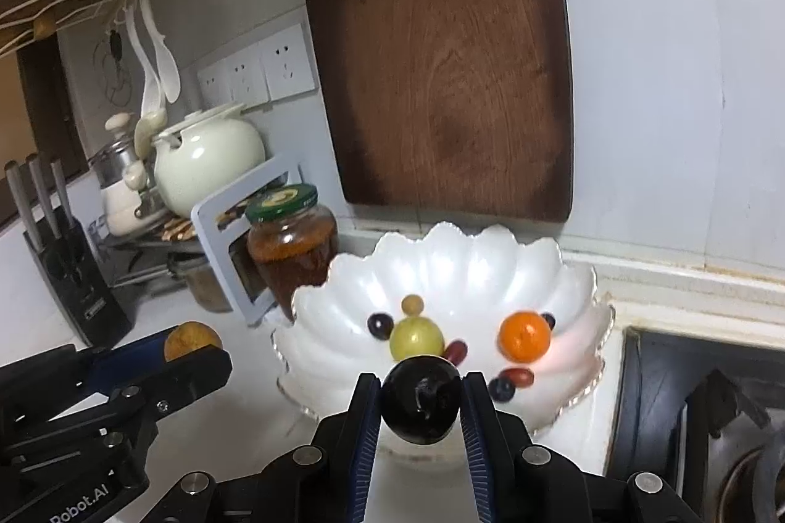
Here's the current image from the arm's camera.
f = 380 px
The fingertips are 15.9 cm off the countertop.
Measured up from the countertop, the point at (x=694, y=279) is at 3.8 cm.
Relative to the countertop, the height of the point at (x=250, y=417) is 0.0 cm.
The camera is 26.1 cm above the countertop.
